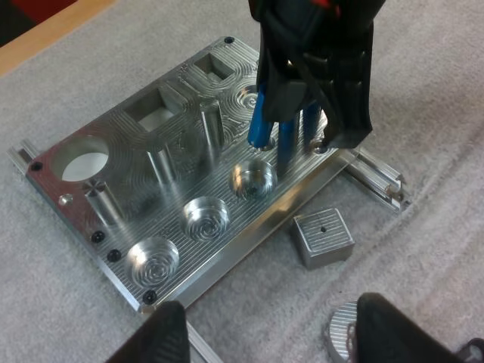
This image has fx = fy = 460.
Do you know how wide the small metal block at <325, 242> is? Roughly 4.6 cm.
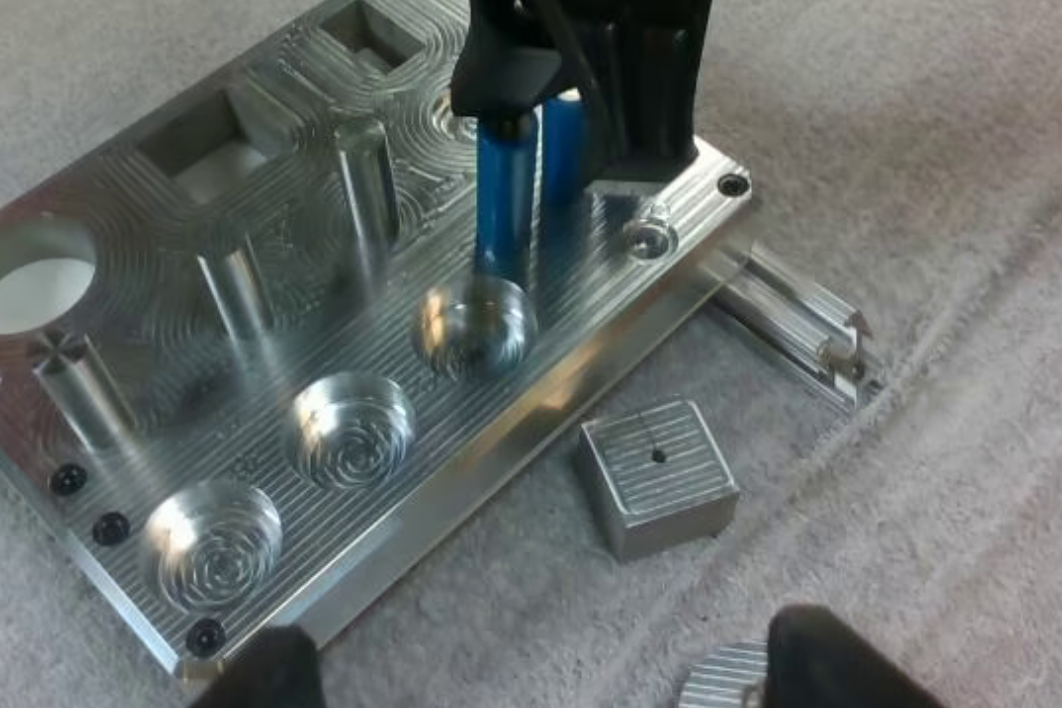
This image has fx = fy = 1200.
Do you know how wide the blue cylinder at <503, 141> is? Roughly 1.7 cm.
